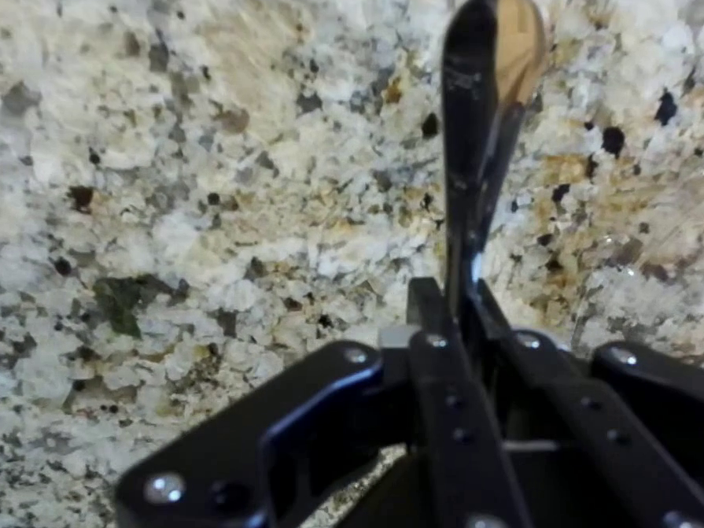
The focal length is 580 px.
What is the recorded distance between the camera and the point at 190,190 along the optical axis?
211 millimetres

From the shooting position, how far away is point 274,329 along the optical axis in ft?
0.771

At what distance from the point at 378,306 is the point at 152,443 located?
0.378ft

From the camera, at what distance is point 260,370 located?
0.241 meters

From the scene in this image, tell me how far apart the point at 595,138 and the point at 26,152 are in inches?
8.13

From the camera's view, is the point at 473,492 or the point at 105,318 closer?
the point at 473,492

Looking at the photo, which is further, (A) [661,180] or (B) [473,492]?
(A) [661,180]

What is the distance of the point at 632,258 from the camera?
240mm

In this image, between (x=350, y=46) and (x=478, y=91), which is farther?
(x=350, y=46)

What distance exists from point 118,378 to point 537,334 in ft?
0.576

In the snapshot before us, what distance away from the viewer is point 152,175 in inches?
8.15

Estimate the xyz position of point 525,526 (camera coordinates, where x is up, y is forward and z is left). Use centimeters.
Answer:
(-3.2, 7.0, -2.1)

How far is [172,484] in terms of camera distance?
8.4 centimetres

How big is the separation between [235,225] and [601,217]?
0.145 meters

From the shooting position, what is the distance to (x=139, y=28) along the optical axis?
190 mm

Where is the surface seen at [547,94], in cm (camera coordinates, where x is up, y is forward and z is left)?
(6.2, 21.2, -7.1)

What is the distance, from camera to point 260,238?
0.723 ft

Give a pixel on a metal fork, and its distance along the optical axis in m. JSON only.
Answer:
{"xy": [469, 136], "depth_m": 0.135}
